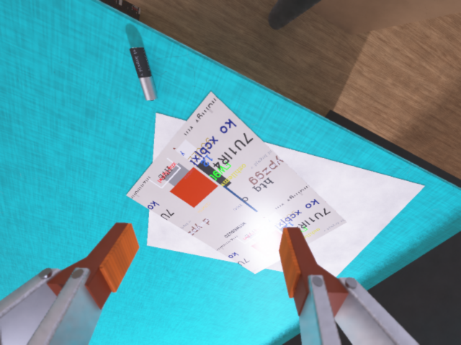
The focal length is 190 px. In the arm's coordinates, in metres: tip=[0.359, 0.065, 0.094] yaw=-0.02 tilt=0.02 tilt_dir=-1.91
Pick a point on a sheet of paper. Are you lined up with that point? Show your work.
Sheet of paper: at (231, 189)
Spot straight below the gripper: (222, 146)
Offset right in the picture ~ 0.012 m
Offset up in the picture ~ -0.071 m
Picture right, in the arm's axes = (cos(yaw), sin(yaw)) = (cos(-0.02), sin(-0.02)) = (1.000, -0.020)
Picture up, in the arm's axes = (-sin(yaw), cos(yaw)) = (0.020, 1.000)
Move = offset right * picture right + offset up * picture up = 0.012 * (1.000, -0.020) + (-0.071) * (0.020, 1.000) = (0.011, -0.071) m
Target = tip + move = (0.359, 0.065) + (0.011, -0.071) = (0.370, -0.006) m
Length of the move = sqrt(0.011**2 + (-0.071)**2) = 0.072 m
Lined up (within 0.02 m)? 0.072 >= 0.02, so no
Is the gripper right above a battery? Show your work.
Battery: at (143, 72)
Spot straight below the gripper: (222, 146)
Offset right in the picture ~ -0.083 m
Offset up in the picture ~ 0.086 m
Picture right, in the arm's axes = (cos(yaw), sin(yaw)) = (cos(-0.02), sin(-0.02)) = (1.000, -0.020)
Picture up, in the arm's axes = (-sin(yaw), cos(yaw)) = (0.020, 1.000)
Move = offset right * picture right + offset up * picture up = -0.083 * (1.000, -0.020) + 0.086 * (0.020, 1.000) = (-0.081, 0.088) m
Target = tip + move = (0.359, 0.065) + (-0.081, 0.088) = (0.278, 0.153) m
Length of the move = sqrt((-0.081)**2 + 0.088**2) = 0.120 m
Lined up (within 0.02 m)? 0.120 >= 0.02, so no
